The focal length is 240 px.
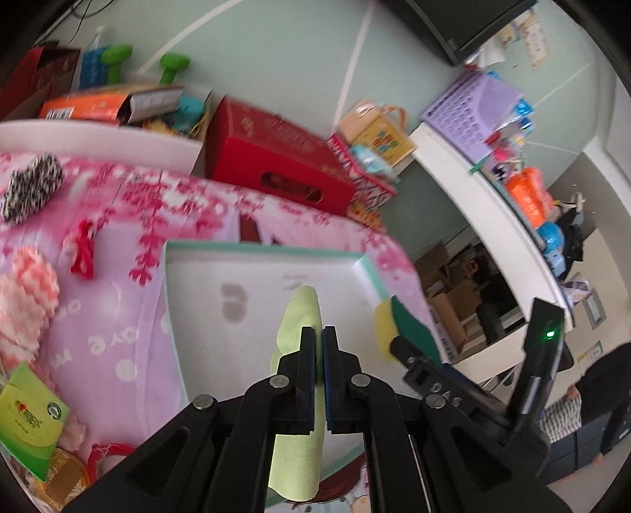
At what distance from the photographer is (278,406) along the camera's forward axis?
70 mm

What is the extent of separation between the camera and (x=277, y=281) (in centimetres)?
28.3

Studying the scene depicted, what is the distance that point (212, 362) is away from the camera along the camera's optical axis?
0.607 feet

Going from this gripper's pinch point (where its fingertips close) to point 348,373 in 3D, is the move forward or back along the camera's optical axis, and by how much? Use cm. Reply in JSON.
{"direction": "back", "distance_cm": 4.3}

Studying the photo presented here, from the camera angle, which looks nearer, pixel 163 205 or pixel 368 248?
pixel 163 205

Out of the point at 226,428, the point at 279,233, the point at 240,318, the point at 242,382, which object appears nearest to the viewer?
the point at 226,428

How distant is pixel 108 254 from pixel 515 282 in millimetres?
727

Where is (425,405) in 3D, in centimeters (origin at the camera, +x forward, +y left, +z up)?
(6.3, -3.5, -4.3)

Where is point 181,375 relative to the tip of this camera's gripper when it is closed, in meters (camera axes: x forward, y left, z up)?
(0.009, 0.092, -0.037)

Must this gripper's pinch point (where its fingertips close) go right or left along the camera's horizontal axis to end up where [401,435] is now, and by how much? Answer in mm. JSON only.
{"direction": "right", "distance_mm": 23}

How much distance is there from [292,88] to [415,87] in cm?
40.3

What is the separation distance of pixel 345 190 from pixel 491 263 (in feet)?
5.610

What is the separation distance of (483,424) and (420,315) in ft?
1.245

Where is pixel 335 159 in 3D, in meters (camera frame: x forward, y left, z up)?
(0.604, -0.058, 0.303)

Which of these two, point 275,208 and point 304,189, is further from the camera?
point 304,189

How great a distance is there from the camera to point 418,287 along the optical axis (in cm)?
52.1

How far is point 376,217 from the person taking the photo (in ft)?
2.271

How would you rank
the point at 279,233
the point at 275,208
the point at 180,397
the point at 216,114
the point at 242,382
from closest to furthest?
the point at 180,397
the point at 242,382
the point at 279,233
the point at 275,208
the point at 216,114

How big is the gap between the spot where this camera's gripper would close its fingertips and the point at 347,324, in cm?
18.9

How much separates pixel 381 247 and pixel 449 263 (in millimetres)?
1473

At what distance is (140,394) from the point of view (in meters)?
0.131

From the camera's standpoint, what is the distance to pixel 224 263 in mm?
252

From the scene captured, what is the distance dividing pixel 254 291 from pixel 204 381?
11.3 cm

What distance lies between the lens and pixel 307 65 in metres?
0.459

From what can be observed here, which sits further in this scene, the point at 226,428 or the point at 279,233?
the point at 279,233

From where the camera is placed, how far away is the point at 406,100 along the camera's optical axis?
60.3 cm

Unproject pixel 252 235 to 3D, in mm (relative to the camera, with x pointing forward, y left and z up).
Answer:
(305, 80, 47)
